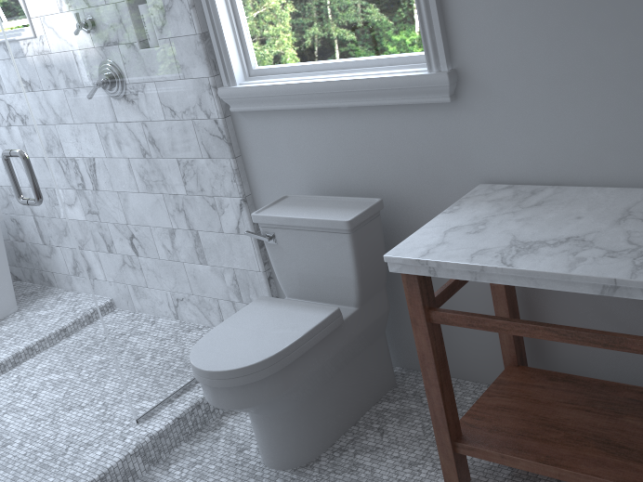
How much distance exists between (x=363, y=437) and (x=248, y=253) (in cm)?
314

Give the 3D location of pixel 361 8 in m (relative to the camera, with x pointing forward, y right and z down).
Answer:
(14.18, 0.70, -4.05)

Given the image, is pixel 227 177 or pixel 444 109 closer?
pixel 444 109

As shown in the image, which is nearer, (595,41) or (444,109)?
(595,41)

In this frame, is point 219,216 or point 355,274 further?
point 219,216

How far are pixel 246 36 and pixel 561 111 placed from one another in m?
1.25

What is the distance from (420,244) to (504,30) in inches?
26.3

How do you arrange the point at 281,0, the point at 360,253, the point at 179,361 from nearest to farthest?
1. the point at 360,253
2. the point at 179,361
3. the point at 281,0

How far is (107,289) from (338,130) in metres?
3.30

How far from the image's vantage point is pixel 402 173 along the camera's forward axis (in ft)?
8.99

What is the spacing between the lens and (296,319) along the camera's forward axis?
265 centimetres

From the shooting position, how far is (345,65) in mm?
2756

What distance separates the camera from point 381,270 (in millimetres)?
2805

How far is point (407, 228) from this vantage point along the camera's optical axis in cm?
283

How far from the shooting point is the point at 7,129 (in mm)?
5787

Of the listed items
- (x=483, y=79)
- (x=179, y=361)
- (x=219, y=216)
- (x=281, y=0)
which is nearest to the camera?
(x=483, y=79)

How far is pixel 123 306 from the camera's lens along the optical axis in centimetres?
571

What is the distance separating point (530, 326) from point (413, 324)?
35 centimetres

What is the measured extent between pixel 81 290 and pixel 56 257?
0.28 meters

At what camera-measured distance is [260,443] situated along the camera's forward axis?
8.94 feet

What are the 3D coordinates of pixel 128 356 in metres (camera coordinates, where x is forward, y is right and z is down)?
(5.22, -1.19, 0.71)

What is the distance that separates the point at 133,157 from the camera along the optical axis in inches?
220

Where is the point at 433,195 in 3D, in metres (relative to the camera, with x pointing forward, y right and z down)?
(2.70, 0.37, -0.15)
